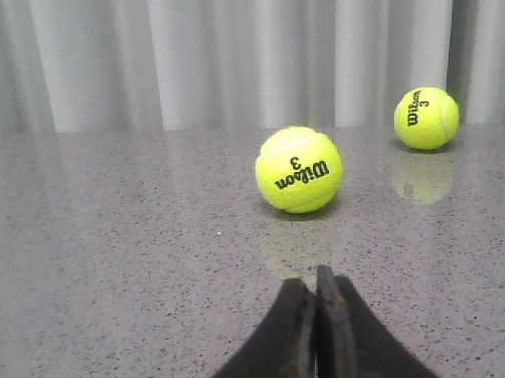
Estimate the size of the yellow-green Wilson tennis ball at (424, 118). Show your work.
True size ≈ 6.3 cm
Opposite edges: (394, 118), (459, 118)
Size in the image = 459 - 394 = 65 px
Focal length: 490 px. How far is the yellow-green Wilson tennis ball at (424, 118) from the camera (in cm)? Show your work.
Distance = focal length · true size / size in the image = 490 · 6.3 / 65 = 47.5 cm
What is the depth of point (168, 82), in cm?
59.5
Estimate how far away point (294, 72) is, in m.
0.608
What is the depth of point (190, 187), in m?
0.430
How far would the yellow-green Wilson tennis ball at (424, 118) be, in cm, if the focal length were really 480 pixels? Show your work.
Distance = focal length · true size / size in the image = 480 · 6.3 / 65 = 46.5 cm
